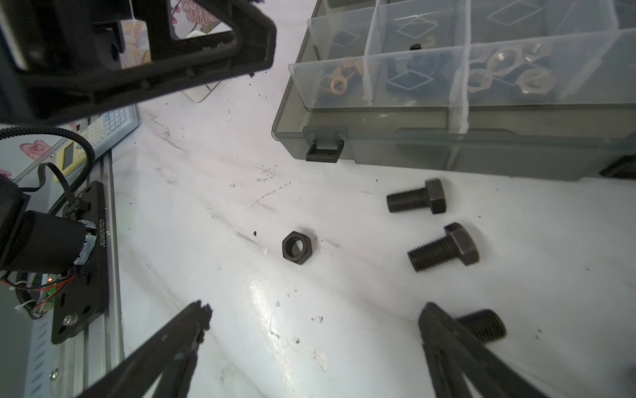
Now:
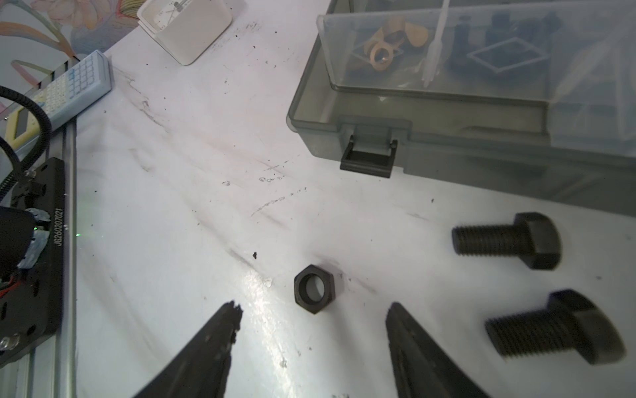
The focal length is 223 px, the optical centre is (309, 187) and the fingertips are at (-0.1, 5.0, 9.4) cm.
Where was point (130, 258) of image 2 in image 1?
[161, 248]
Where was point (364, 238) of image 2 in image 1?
[331, 211]
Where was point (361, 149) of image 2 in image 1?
[321, 147]
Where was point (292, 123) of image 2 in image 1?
[275, 135]
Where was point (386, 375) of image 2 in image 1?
[349, 300]
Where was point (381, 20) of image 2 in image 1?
[337, 63]
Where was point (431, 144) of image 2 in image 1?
[360, 139]
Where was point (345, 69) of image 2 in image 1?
[316, 96]
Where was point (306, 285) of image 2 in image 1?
[291, 246]
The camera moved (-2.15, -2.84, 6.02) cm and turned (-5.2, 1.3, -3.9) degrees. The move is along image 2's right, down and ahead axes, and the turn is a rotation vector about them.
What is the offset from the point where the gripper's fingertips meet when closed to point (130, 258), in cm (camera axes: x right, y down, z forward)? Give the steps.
Same point in image 1: (161, 248)
Lens distortion: small
Without the rotation = (161, 248) rotated by (5.2, -1.3, 3.9) degrees = (153, 217)
Shift in y = 217 - 258 = -41 px
Pixels from centre = 217 - 187 = 30 px
Depth = (focal length * move down - pixels from centre * move ahead) / shift = (223 * (-2.84) - 30 * 6.02) / (-41) = (-633.32 - 180.6) / (-41) = -813.92 / (-41) = 19.9 cm
Right of the camera ≈ -16.0 cm
Down from the camera ≈ 5.9 cm
From the fingertips = (right, down, depth) - fingertips = (-16.0, 5.9, 19.9) - (-0.1, 5.0, 9.4) = (-15.9, 0.9, 10.5) cm
If I closed now, would that point be between the fingertips? no
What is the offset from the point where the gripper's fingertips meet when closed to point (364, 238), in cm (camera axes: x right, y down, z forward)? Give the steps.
Same point in image 1: (331, 211)
Lens distortion: small
Without the rotation = (331, 211) rotated by (5.2, -1.3, 3.9) degrees = (325, 192)
Shift in y = 192 - 238 = -46 px
Pixels from centre = 192 - 187 = 5 px
Depth = (focal length * move down - pixels from centre * move ahead) / shift = (223 * (-2.84) - 5 * 6.02) / (-46) = (-633.32 - 30.1) / (-46) = -663.42 / (-46) = 14.4 cm
Right of the camera ≈ 3.6 cm
Down from the camera ≈ 3.1 cm
From the fingertips = (right, down, depth) - fingertips = (3.6, 3.1, 14.4) - (-0.1, 5.0, 9.4) = (3.7, -1.9, 5.0) cm
If I closed now, would that point be between the fingertips? no
